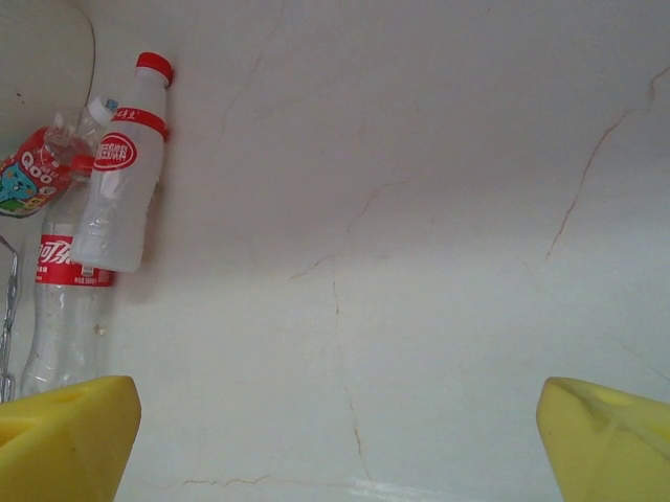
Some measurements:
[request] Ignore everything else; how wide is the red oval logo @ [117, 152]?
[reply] roughly 3.3 cm
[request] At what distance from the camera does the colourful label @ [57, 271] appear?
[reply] Depth: 37.3 cm.
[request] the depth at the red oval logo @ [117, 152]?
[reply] Depth: 34.7 cm.
